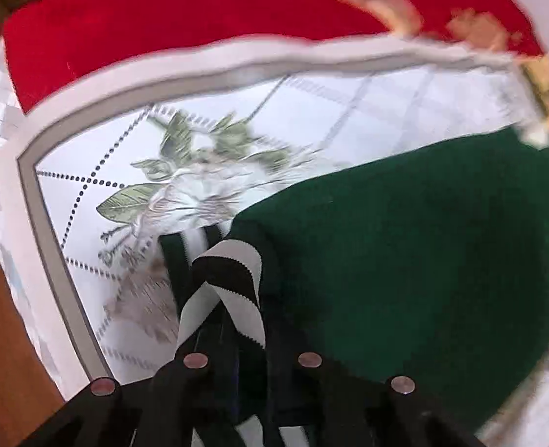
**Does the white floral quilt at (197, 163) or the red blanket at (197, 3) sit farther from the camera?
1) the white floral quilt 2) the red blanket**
2

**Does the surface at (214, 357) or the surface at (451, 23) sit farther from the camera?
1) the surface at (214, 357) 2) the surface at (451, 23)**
2

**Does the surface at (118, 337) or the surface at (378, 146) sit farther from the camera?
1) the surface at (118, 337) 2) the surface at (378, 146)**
2

